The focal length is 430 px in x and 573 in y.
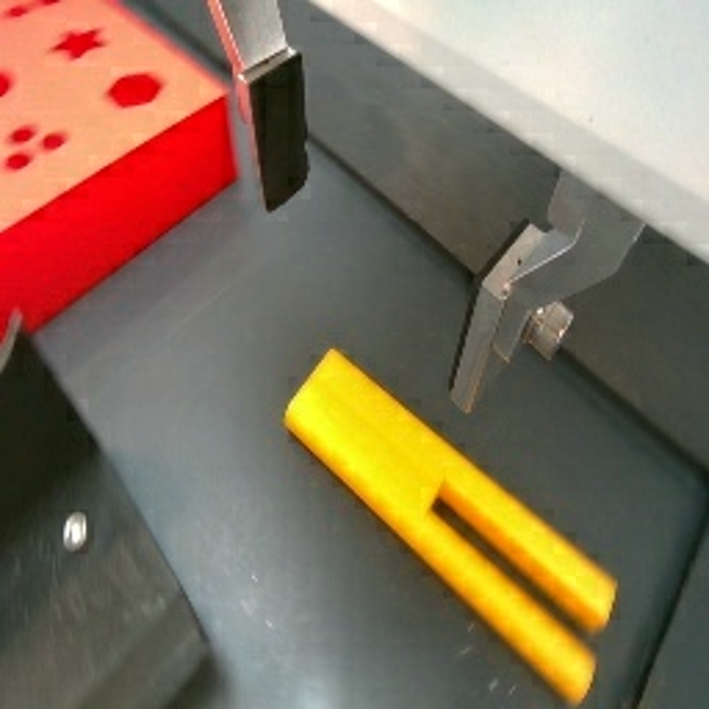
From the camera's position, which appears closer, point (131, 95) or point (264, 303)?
point (264, 303)

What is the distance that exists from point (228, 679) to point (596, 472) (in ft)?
0.609

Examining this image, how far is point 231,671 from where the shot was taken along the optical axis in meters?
0.171

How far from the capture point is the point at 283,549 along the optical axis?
7.63 inches

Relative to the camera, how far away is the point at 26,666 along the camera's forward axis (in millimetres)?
163

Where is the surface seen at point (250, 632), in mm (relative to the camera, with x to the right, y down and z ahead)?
(-39, 86, 177)

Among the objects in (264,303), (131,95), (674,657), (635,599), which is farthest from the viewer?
(131,95)

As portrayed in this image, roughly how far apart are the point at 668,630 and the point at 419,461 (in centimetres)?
11.0

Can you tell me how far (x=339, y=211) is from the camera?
302 millimetres

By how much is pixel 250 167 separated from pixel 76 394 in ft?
0.558

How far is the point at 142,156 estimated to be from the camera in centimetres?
25.1

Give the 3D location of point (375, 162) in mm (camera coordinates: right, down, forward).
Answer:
(20, -101, 302)

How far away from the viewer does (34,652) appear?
0.543 feet

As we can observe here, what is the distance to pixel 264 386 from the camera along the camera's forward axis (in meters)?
0.233

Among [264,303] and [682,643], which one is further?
[264,303]

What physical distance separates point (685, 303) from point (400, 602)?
0.176 m

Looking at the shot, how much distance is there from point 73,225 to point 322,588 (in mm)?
198

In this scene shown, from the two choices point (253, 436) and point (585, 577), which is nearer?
point (585, 577)

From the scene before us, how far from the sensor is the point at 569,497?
20.9 centimetres

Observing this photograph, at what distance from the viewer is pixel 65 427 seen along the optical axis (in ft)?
0.612

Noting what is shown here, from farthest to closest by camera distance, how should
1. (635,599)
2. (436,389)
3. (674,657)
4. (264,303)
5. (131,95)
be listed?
(131,95)
(264,303)
(436,389)
(635,599)
(674,657)

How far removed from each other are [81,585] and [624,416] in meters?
0.269

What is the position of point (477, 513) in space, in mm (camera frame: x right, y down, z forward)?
(58, 53, 191)
